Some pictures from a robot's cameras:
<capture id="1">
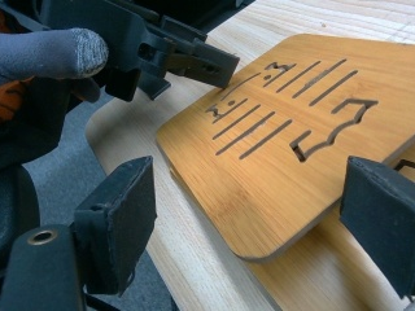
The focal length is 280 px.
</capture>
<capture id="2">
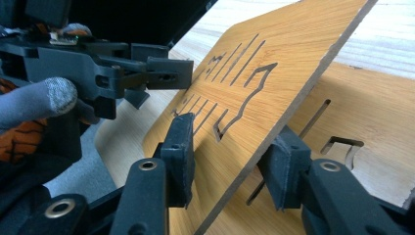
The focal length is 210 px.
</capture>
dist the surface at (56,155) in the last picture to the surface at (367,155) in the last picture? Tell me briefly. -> Approximately 23.8 cm.
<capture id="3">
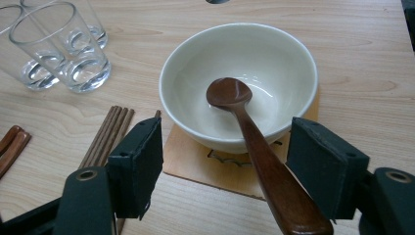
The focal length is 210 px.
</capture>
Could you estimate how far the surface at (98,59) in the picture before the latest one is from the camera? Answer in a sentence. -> The depth is 14.3 cm.
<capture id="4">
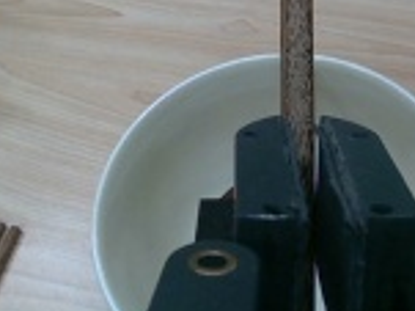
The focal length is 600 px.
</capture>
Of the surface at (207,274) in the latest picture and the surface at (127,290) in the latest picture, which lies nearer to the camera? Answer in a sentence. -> It's the surface at (207,274) in the latest picture.
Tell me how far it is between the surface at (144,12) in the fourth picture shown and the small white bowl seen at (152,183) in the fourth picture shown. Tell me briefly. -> ~15.8 cm
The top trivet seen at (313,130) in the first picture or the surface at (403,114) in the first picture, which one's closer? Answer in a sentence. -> The nearer one is the surface at (403,114) in the first picture.
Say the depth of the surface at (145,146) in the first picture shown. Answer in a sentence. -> That's 21.6 cm.
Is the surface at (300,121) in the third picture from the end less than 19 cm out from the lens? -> yes
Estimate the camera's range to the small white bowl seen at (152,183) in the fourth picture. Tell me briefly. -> Roughly 22.7 cm from the viewpoint.
